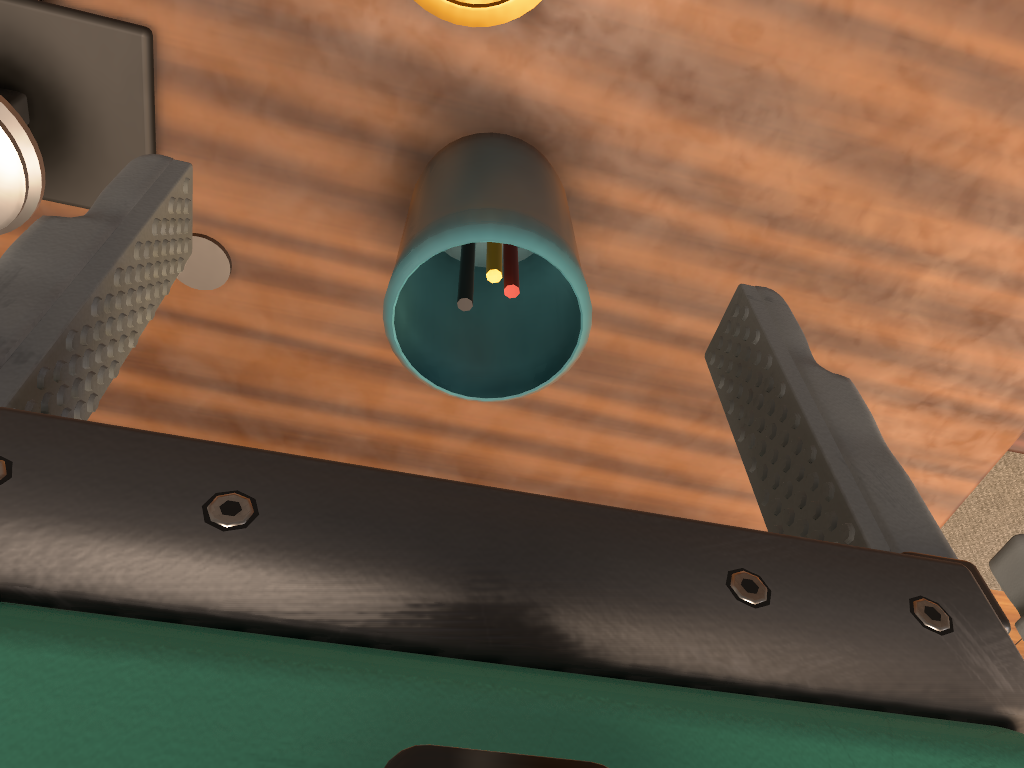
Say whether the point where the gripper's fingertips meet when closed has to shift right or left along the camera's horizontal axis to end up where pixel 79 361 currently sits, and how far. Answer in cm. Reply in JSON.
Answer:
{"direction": "left", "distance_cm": 5.1}

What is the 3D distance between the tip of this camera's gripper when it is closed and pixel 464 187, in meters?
0.329

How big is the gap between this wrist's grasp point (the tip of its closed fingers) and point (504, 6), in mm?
399

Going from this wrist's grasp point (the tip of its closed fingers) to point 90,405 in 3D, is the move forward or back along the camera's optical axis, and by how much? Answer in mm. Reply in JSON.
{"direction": "back", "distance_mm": 46}

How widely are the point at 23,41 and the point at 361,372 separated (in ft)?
1.091

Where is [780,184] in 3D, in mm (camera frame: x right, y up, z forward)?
(200, 149, 586)

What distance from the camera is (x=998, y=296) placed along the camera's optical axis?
64.9 cm

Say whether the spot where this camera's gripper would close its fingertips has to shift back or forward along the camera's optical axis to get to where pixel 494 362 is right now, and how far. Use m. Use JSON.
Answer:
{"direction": "forward", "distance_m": 0.365}

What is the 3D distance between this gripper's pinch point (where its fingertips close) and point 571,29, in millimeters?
414

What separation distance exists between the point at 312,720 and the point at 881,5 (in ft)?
1.925

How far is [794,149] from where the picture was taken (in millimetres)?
569

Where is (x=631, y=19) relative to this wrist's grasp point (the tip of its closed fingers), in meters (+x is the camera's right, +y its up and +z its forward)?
(0.087, 0.214, 0.351)

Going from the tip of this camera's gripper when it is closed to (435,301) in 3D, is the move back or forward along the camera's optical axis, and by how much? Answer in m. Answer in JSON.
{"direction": "forward", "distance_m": 0.395}

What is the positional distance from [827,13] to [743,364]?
45.7 cm

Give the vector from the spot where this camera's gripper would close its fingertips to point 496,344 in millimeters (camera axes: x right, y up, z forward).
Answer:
(-2, 3, 381)

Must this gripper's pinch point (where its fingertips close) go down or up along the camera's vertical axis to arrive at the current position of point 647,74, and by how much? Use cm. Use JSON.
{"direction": "up", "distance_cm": 18.7}

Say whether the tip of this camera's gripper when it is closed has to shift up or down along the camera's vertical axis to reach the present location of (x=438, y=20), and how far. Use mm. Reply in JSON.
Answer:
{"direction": "up", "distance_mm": 213}

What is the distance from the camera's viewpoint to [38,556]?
0.062 meters

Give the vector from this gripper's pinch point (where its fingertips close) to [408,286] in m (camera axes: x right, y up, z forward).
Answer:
(-0.061, 0.041, 0.363)

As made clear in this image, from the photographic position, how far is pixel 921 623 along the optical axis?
8.1 cm
